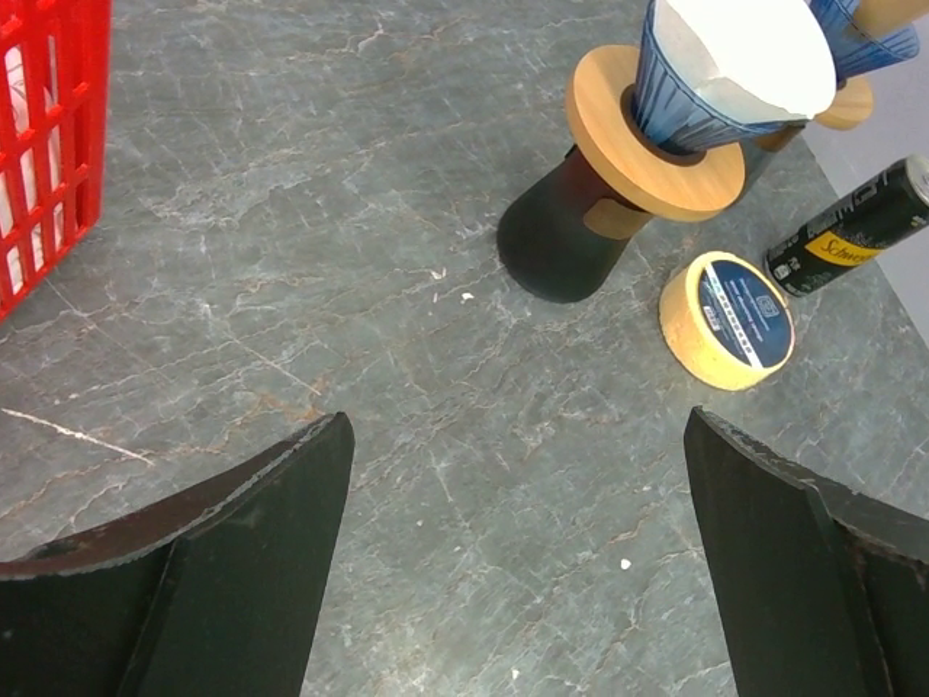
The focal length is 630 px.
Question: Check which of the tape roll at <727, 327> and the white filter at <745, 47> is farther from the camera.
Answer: tape roll

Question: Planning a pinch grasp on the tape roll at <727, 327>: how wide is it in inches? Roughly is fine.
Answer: 4

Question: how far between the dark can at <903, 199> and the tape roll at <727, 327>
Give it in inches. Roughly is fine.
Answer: 7

